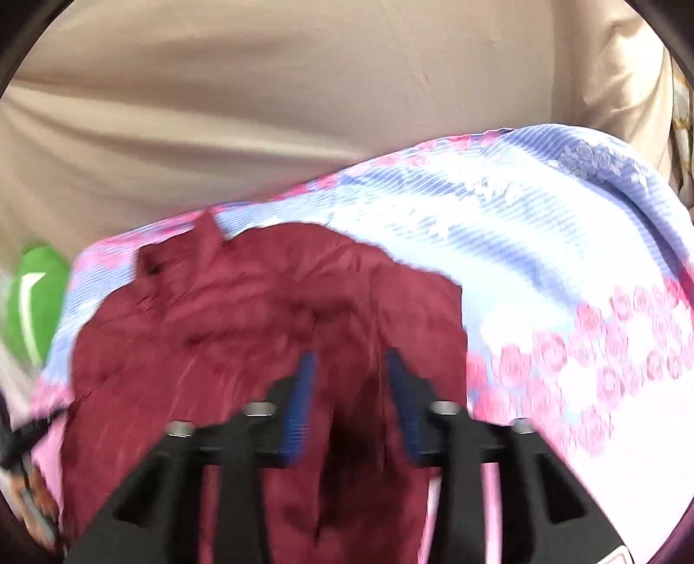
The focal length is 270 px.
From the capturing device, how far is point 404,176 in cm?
31.3

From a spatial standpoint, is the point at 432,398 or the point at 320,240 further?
the point at 320,240

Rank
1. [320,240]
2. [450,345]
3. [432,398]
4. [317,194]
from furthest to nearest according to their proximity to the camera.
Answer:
[317,194] > [320,240] > [450,345] > [432,398]

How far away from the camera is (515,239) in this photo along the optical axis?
22.5 centimetres

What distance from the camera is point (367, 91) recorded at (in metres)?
0.224

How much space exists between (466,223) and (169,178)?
1.254 feet

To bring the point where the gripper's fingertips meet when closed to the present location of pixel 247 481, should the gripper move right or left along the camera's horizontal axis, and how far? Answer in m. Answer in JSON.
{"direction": "left", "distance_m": 0.024}

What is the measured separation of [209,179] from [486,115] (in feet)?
1.191

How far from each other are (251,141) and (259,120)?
30 mm

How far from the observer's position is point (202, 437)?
0.209 feet

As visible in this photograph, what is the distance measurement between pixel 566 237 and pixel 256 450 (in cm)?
29.9

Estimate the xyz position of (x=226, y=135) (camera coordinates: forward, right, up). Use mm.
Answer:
(253, -140, 180)

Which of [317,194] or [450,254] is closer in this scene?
[450,254]

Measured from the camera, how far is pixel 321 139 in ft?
0.907

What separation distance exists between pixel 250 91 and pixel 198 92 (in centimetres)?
6.2

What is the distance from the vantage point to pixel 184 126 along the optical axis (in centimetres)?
22.8

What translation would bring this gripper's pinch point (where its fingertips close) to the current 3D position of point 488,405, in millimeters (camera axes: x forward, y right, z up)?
(37, 106, -51)

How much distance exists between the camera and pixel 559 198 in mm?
208

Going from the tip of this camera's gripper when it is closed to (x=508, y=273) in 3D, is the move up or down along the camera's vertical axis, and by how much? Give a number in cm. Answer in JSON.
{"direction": "up", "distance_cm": 5.2}

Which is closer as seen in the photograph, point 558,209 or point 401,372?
point 401,372

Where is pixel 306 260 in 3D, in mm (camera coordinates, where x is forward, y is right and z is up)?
(229, -34, 25)

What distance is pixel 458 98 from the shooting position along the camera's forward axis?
22.3 centimetres

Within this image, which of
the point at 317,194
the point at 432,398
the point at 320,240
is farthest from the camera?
the point at 317,194

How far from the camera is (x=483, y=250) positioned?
238 mm

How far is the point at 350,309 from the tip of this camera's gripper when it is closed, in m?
0.062

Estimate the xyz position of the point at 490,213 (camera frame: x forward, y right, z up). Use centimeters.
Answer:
(24.7, 15.4, 8.1)

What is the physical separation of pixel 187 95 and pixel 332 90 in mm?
163
